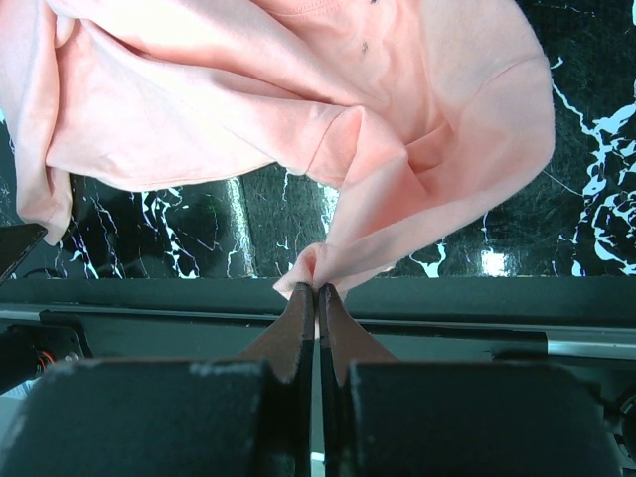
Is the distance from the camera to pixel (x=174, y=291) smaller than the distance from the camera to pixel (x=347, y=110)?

no

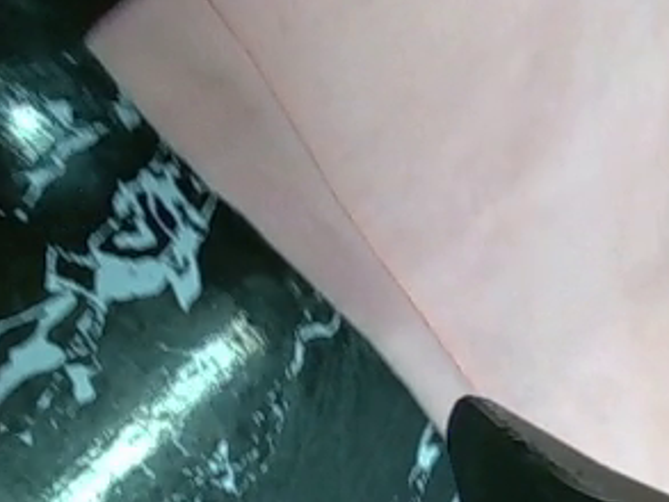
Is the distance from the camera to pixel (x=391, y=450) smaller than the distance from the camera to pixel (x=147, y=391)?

no

